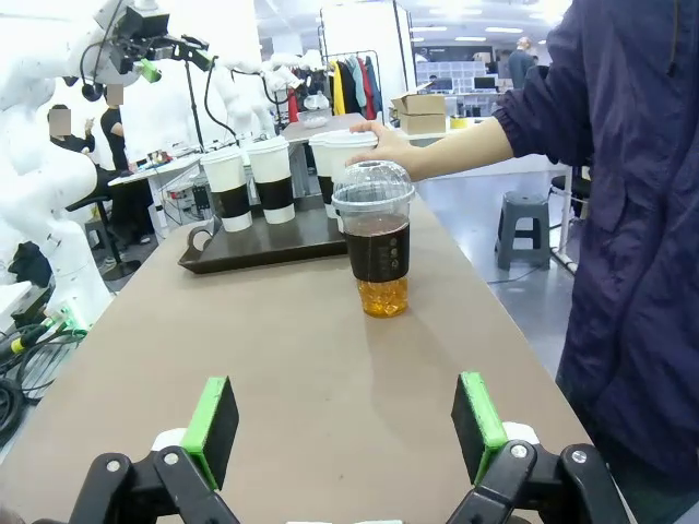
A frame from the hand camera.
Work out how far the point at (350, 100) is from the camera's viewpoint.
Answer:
12.9 feet.
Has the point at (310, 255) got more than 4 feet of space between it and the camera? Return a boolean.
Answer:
False
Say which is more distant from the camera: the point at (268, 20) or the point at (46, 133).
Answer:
The point at (268, 20).
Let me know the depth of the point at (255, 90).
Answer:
8.2 feet.
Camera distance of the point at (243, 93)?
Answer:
7.5 feet.
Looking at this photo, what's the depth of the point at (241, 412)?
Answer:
1.2 feet.
